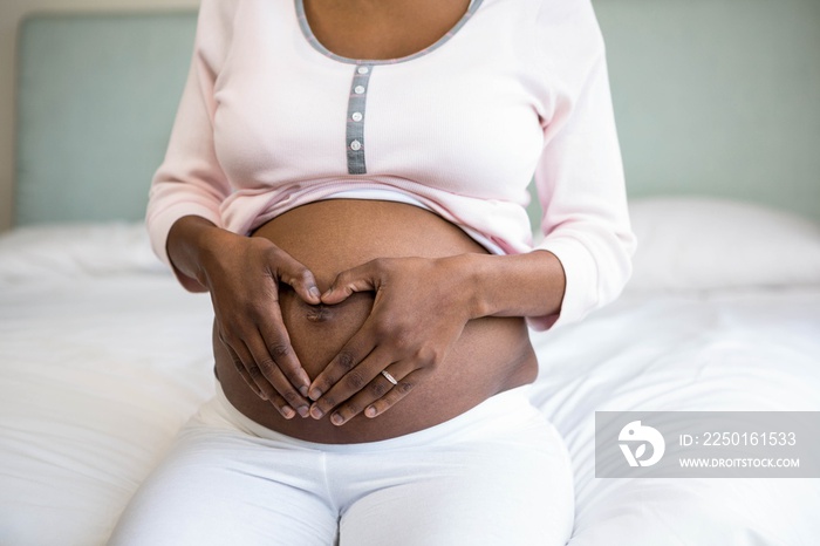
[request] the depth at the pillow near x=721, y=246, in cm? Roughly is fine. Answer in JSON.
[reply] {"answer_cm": 274}
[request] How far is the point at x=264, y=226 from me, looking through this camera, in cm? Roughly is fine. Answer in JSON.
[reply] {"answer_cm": 167}
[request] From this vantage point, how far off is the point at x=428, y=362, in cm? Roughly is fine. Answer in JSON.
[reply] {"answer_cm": 149}
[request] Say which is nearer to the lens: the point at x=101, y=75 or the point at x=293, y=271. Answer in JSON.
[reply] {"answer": "point at x=293, y=271"}
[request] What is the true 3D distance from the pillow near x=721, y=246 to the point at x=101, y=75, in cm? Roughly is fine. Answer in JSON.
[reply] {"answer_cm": 164}
